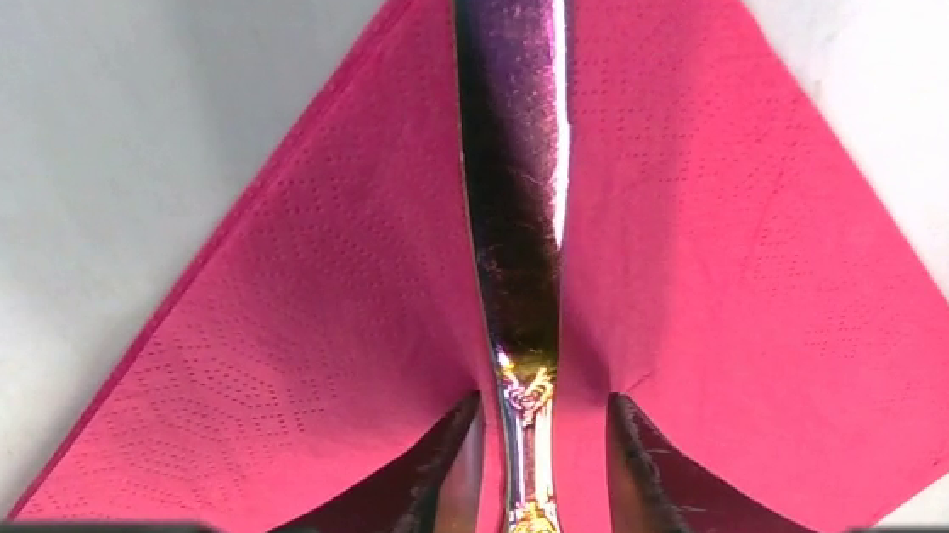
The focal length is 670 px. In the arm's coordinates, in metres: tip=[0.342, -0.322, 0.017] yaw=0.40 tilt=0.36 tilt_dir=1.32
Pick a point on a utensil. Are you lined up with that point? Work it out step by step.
Utensil: pixel (516, 223)
Where the gripper would land: (539, 403)
Gap right in the picture ≈ -0.004 m
Gap up in the picture ≈ 0.045 m
Picture right, in the arm's axes = (cos(yaw), sin(yaw)) = (cos(0.40), sin(0.40)) = (0.921, 0.389)
Picture up, in the arm's axes = (-sin(yaw), cos(yaw)) = (-0.389, 0.921)
Move = gap right × picture right + gap up × picture up = -0.004 × (0.921, 0.389) + 0.045 × (-0.389, 0.921) = (-0.021, 0.040) m
Goal = tip + move = (0.342, -0.322) + (-0.021, 0.040) = (0.321, -0.282) m
Distance to move = √((-0.021)² + 0.040²) = 0.045 m
Lined up (within 0.02 m)? 0.045 ≥ 0.02, so no
